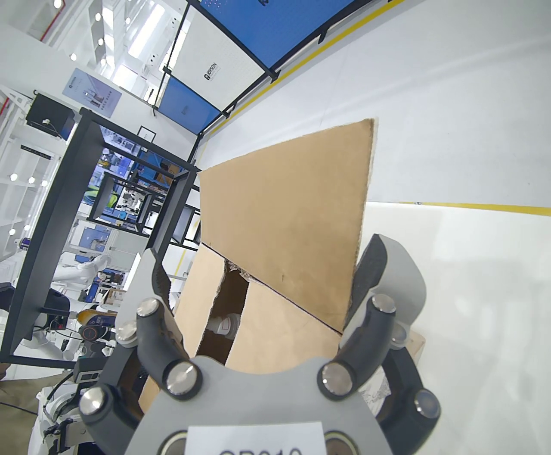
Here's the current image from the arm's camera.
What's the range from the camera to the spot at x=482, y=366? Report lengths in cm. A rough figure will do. 17
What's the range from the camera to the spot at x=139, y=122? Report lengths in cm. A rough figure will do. 335
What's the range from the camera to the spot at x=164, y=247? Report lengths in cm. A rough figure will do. 73
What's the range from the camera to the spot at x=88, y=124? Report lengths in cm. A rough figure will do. 58
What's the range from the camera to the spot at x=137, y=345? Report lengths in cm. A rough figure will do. 7
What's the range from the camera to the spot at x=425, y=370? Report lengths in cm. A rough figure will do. 20
